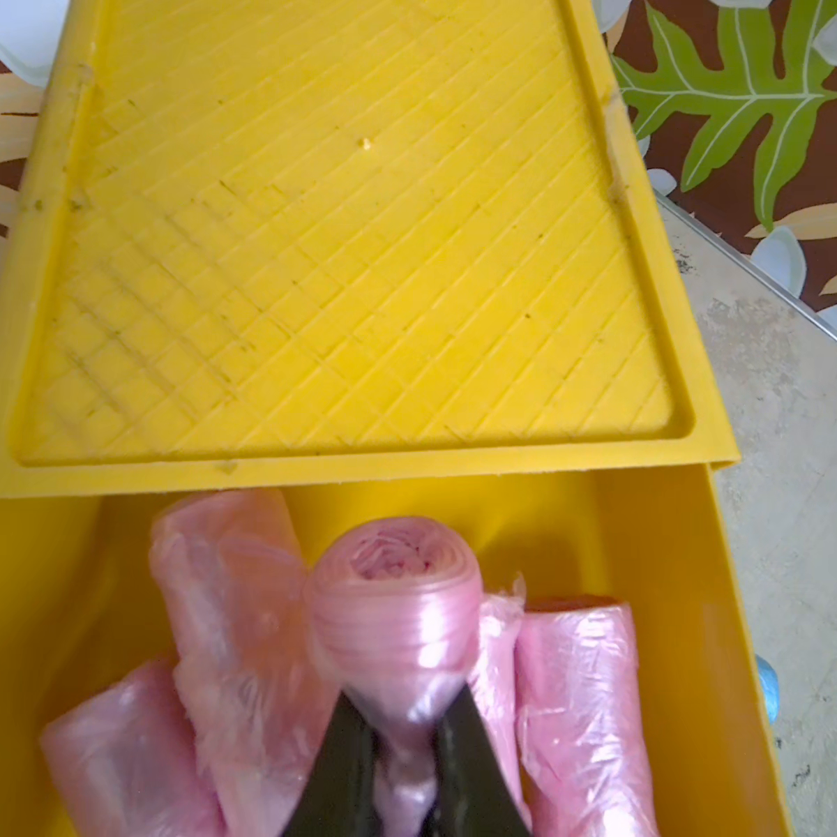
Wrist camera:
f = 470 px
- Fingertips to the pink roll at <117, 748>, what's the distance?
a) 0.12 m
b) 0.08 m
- b) 0.08 m
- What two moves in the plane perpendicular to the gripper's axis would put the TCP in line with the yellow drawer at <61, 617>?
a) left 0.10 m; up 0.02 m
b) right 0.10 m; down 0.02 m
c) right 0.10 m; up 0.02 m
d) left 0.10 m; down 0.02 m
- d) left 0.10 m; down 0.02 m
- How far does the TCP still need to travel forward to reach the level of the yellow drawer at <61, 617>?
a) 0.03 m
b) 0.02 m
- a) 0.03 m
